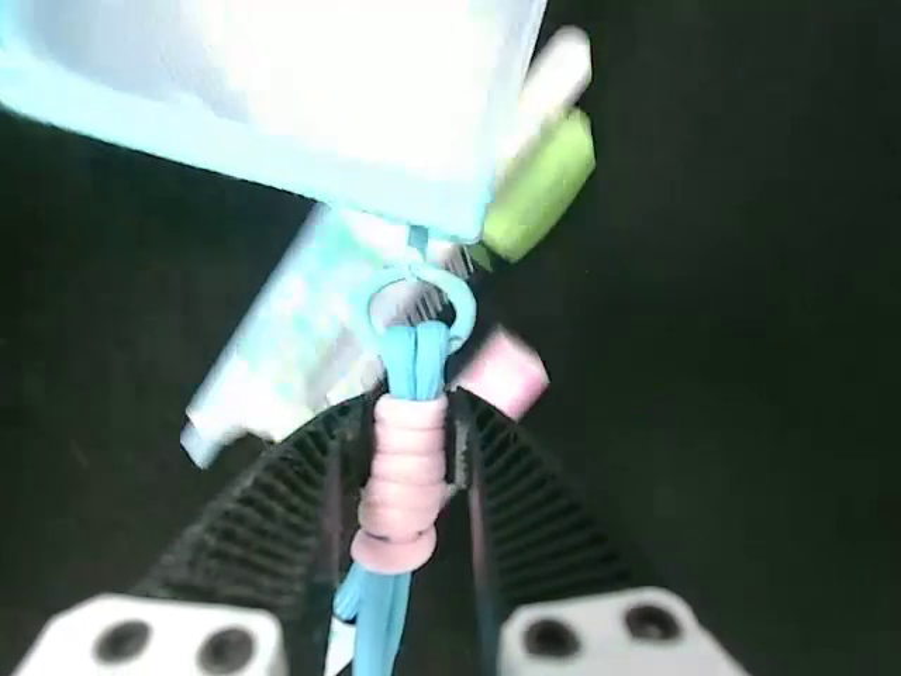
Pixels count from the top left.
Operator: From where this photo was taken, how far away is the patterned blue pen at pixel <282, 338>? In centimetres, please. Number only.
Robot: 18
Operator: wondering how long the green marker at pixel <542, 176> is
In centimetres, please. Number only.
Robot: 5
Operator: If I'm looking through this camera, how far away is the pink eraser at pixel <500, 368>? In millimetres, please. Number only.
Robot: 189
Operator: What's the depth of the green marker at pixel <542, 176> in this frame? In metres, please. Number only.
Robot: 0.18
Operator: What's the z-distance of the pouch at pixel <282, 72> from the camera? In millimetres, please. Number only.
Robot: 172
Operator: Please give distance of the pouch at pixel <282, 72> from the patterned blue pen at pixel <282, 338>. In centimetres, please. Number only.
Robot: 7
